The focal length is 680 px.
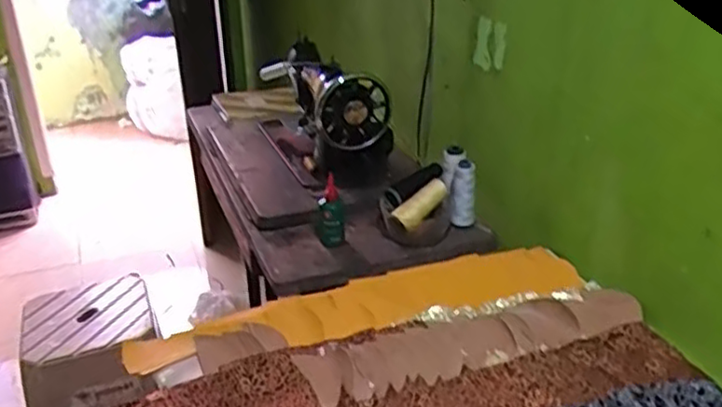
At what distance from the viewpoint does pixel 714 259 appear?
2.592 ft

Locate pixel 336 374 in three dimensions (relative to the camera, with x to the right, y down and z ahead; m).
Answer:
(-0.030, 0.207, 0.819)

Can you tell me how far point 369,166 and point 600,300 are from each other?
48.6 cm

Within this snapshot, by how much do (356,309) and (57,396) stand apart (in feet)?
2.730

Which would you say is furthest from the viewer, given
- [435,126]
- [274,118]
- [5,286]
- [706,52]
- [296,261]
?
[5,286]

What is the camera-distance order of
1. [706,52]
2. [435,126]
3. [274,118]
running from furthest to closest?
[274,118] > [435,126] > [706,52]

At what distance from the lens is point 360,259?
1121 millimetres

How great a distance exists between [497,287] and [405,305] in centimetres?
15.0

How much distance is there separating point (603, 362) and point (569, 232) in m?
0.243

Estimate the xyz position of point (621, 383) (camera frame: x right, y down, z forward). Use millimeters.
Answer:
(311, 214, 809)

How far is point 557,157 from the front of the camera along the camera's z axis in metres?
1.024

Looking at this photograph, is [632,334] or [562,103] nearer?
[632,334]

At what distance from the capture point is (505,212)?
121.0 centimetres

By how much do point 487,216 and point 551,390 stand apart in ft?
1.641

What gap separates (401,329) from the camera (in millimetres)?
898

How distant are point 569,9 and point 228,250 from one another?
6.564 feet

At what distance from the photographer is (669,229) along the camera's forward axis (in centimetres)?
85.3

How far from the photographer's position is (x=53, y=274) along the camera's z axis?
264.0 cm

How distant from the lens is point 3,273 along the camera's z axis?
2531 mm

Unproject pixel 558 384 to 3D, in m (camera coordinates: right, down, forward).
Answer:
(0.234, 0.214, 0.805)

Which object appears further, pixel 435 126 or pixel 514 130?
pixel 435 126

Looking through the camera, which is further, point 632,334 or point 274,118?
point 274,118

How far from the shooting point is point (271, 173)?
1.335 meters
